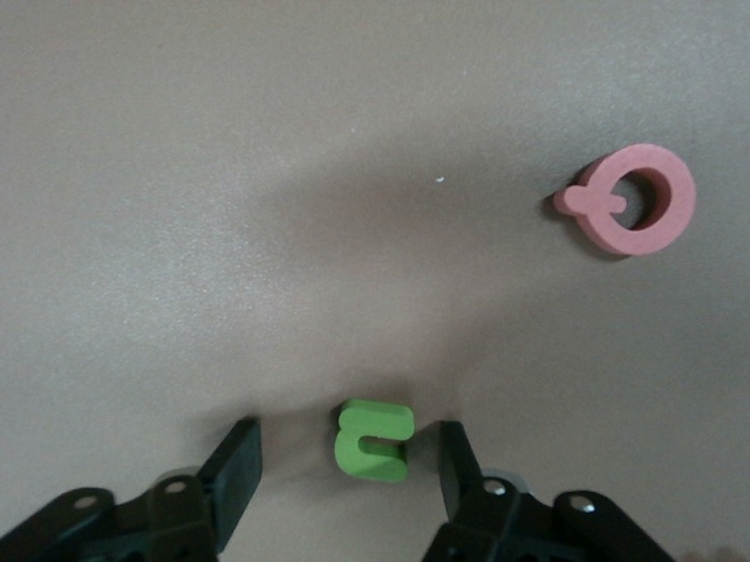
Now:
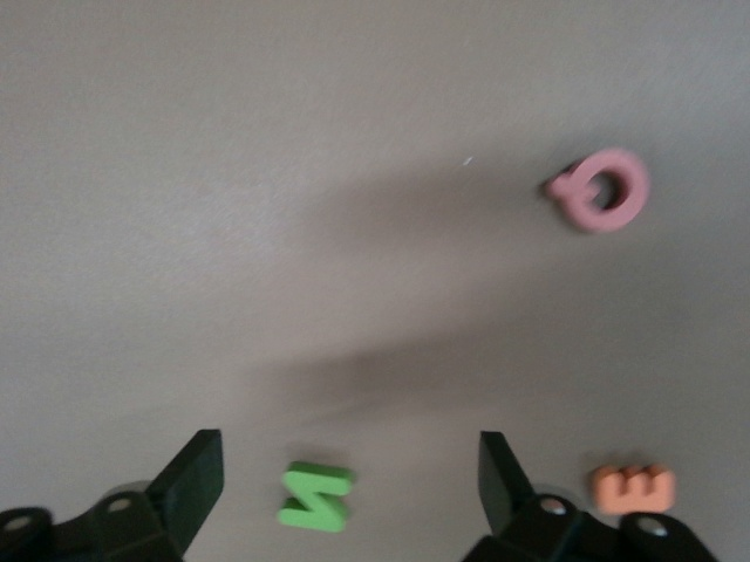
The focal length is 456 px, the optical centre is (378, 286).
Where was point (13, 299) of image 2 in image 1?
out of view
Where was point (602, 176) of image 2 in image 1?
[629, 180]
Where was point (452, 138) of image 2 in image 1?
[419, 149]
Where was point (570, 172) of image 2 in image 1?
[583, 180]
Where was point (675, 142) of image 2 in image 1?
[722, 127]
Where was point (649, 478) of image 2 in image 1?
out of view
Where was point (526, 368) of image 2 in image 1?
[550, 450]
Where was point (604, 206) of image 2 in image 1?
[635, 222]
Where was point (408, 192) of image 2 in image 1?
[365, 226]
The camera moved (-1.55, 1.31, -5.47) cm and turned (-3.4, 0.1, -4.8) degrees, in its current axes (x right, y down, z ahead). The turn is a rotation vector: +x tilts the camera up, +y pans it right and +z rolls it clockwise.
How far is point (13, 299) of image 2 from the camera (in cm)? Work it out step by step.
Same point in image 1: out of view, so can't triangulate
Depth by eye ≈ 21.2 cm
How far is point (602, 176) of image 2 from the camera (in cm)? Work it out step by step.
Same point in image 1: (629, 180)
Lens distortion: small
With the camera's turn undone = (629, 180) rotated by (3.4, -0.1, 4.8) degrees = (641, 173)
Disparity in x = 641 − 602 = 39 px
Pixels from centre = 641 − 378 = 263 px
Depth = (focal length × move right − pixels from centre × move ahead) ÷ disparity = (456 × (-1.55) − 263 × (-5.47)) ÷ 39 = (-706.8 − (-1438.61)) ÷ 39 = 731.81 ÷ 39 = 18.8 cm
